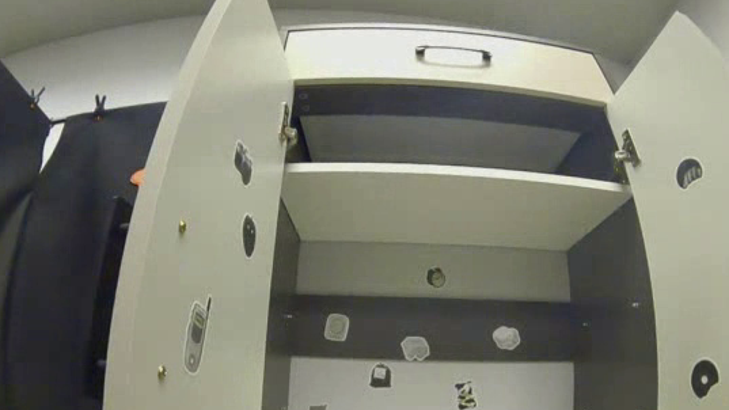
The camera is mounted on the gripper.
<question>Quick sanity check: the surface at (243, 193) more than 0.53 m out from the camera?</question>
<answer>no</answer>
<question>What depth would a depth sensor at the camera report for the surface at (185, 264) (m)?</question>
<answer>From the lens, the surface at (185, 264) is about 0.255 m away.</answer>
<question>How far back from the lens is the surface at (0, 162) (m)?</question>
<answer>In this image, the depth of the surface at (0, 162) is roughly 0.761 m.</answer>
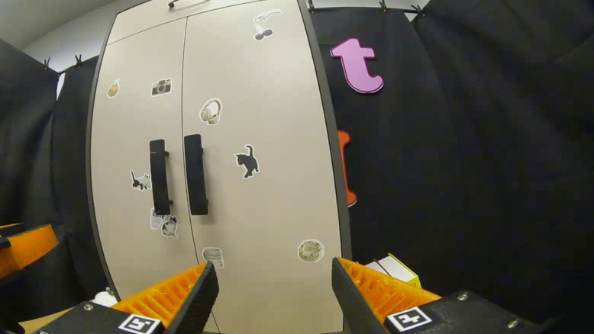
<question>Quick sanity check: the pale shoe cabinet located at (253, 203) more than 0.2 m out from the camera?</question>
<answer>yes</answer>
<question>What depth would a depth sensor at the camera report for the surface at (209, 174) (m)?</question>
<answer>From the lens, the surface at (209, 174) is about 0.394 m away.</answer>
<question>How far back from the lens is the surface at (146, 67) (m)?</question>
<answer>In this image, the depth of the surface at (146, 67) is roughly 0.426 m.</answer>
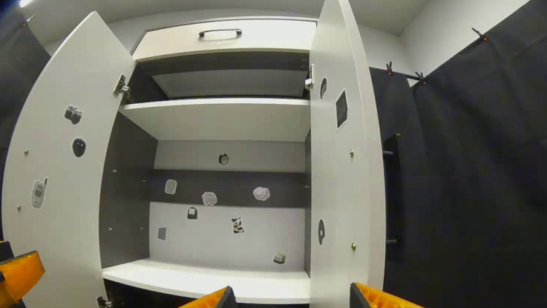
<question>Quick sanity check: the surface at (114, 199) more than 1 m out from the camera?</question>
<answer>no</answer>
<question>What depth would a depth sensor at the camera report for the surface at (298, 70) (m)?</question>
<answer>From the lens, the surface at (298, 70) is about 0.666 m away.</answer>
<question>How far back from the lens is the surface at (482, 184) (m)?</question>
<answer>In this image, the depth of the surface at (482, 184) is roughly 0.655 m.</answer>
